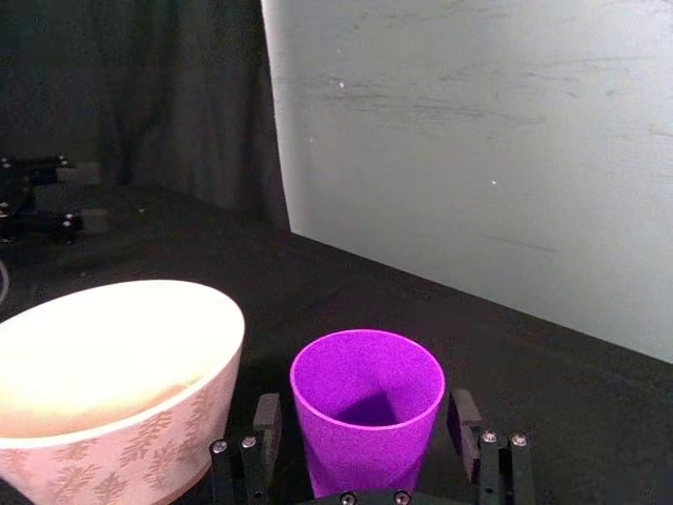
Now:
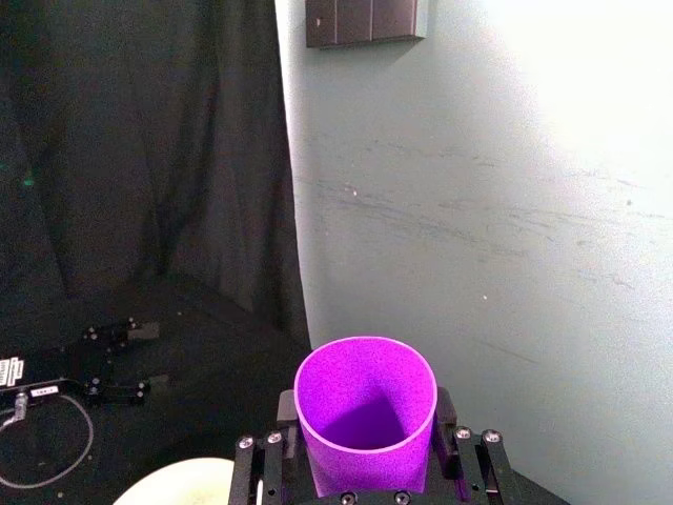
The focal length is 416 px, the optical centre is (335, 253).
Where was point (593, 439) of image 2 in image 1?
[619, 330]
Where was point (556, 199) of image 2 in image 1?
[582, 42]
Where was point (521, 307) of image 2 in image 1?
[536, 187]
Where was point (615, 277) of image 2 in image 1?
[653, 127]
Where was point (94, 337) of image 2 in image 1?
[6, 166]
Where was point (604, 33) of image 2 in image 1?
out of view
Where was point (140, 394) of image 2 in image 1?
[67, 223]
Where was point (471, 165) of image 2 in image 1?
[477, 21]
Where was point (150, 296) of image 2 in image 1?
[109, 200]
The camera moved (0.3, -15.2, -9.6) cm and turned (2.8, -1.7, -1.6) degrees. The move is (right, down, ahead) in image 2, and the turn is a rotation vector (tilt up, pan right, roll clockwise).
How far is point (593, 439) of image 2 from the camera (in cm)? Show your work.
Same point in image 1: (619, 330)
Lens distortion: small
Corrected for the turn = (619, 330) rotated by (-2.8, 1.7, 1.6) degrees = (638, 361)
Disparity in y = 361 - 439 = -78 px
Pixels from centre = 361 - 253 = 108 px
Depth = (focal length * move down - pixels from centre * move ahead) / disparity = (416 * (-15.2) - 108 * (-9.6)) / (-78) = (-6323.2 - (-1036.8)) / (-78) = -5286.4 / (-78) = 67.8 cm
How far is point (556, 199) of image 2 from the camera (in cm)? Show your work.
Same point in image 1: (582, 42)
Lens distortion: small
Corrected for the turn = (582, 42) rotated by (-2.8, 1.7, 1.6) degrees = (599, 70)
Disparity in y = 70 - 199 = -129 px
Pixels from centre = 70 - 253 = -183 px
Depth = (focal length * move down - pixels from centre * move ahead) / disparity = (416 * (-15.2) - (-183) * (-9.6)) / (-129) = (-6323.2 - 1756.8) / (-129) = -8080 / (-129) = 62.6 cm
